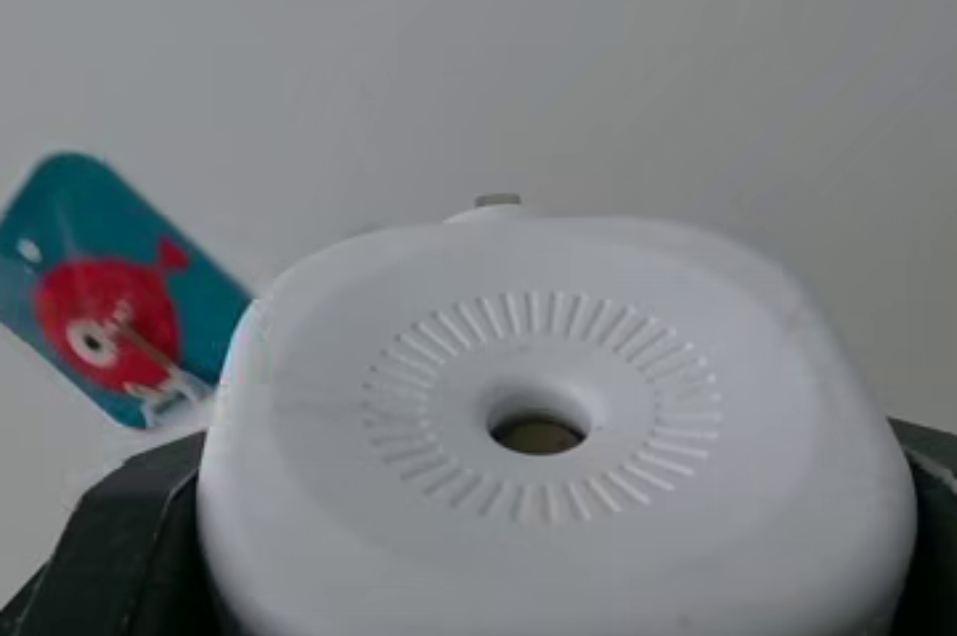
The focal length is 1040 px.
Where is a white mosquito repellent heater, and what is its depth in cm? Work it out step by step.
Location: (558, 499)
Edges: (213, 572), (902, 572)
Apparent size = 902 - 213 = 689 px
Physical size ~ 4.8 cm
Distance from the camera = focal length * physical size / apparent size = 1040 * 4.8 / 689 = 7.2 cm
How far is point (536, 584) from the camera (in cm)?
6.9
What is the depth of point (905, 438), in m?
0.09
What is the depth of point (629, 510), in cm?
7.4
